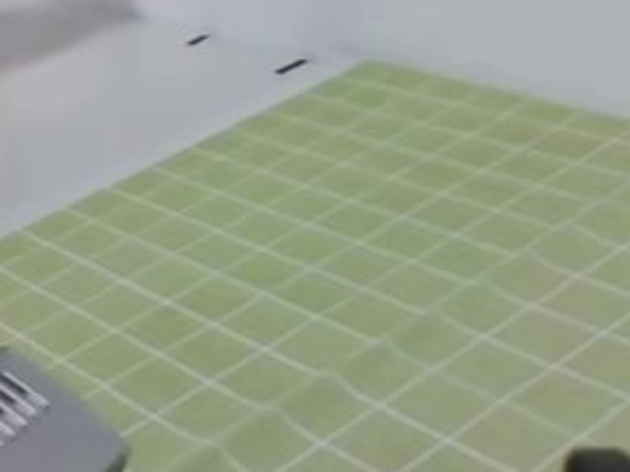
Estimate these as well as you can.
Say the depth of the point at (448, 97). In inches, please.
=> 40.7
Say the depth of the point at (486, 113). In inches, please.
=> 39.2
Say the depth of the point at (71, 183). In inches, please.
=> 39.6
